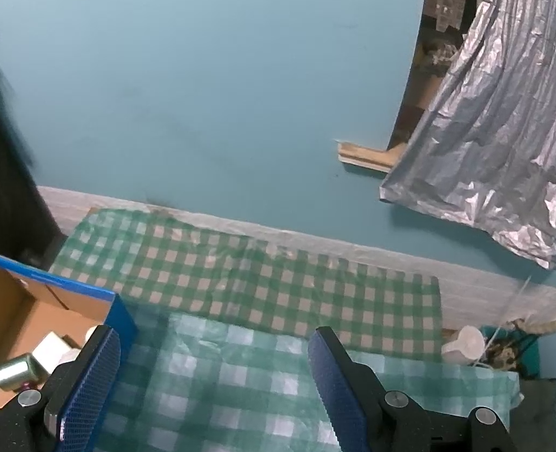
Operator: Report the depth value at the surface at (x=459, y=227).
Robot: The estimated depth of the surface at (x=459, y=227) from the camera is 80.7 centimeters.
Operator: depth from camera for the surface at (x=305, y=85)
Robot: The distance from the camera to the surface at (x=305, y=85) comes out to 61.5 centimeters.
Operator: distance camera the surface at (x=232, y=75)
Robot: The z-distance from the camera to the surface at (x=232, y=75) is 62.3 centimeters.
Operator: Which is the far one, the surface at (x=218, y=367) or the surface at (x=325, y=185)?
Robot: For the surface at (x=218, y=367) versus the surface at (x=325, y=185), the deeper object is the surface at (x=325, y=185).
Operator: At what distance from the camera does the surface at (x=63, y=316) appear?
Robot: The camera is separated from the surface at (x=63, y=316) by 42.0 centimeters.
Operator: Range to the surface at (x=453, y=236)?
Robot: From where the picture was taken, the surface at (x=453, y=236) is about 83.1 centimeters away.
